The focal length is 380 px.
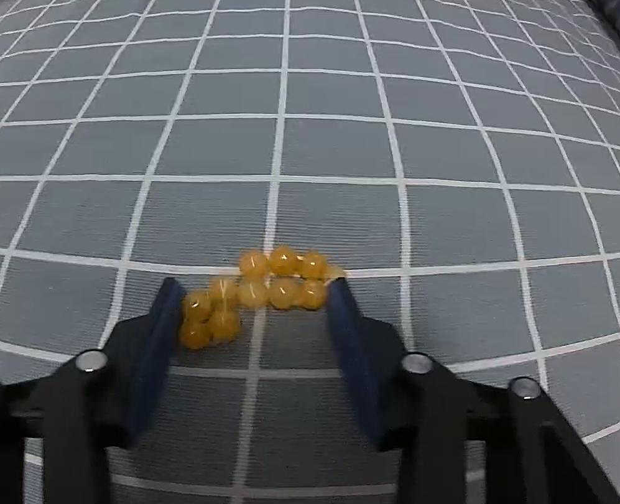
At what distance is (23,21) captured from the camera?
0.641ft

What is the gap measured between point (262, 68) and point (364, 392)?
16.4cm

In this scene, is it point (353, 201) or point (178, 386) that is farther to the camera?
point (353, 201)

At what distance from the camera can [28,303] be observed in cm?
10.7

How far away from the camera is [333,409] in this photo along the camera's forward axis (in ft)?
0.350

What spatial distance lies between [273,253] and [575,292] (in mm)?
123

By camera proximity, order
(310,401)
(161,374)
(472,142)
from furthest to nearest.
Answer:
(472,142)
(310,401)
(161,374)

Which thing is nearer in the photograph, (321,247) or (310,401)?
(310,401)

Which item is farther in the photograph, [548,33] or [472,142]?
[548,33]

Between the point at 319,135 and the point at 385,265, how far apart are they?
2.53 inches

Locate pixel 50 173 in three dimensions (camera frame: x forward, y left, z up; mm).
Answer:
(134, 110, 30)

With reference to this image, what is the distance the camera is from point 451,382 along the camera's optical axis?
7.5cm

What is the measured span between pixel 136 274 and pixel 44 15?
0.814ft

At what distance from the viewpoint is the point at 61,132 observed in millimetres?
146

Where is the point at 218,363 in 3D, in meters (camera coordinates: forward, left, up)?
(0.110, 0.026, -0.034)

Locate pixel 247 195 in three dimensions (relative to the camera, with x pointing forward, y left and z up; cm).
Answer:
(14.0, 2.3, 2.1)

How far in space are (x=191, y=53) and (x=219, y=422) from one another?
0.184 metres

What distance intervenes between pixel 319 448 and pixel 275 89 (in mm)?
153

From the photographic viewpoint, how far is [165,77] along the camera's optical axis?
0.171 meters

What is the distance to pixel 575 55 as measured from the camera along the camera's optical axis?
0.764 feet

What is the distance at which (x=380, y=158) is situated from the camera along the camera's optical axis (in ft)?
0.507

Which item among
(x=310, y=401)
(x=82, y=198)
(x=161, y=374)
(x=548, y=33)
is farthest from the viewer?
(x=548, y=33)

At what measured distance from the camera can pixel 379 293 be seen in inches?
4.94
